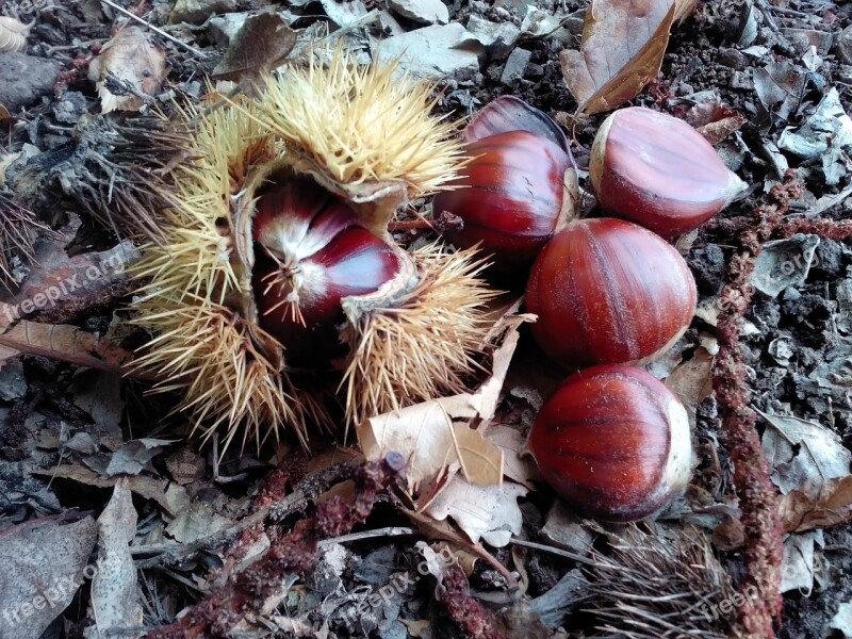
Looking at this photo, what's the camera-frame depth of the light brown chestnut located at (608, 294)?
roughly 18.9 cm

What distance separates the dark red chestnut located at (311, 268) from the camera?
roughly 17.7 cm

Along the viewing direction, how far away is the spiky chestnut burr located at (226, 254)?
roughly 17.3 cm

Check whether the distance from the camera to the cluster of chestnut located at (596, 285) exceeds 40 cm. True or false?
false

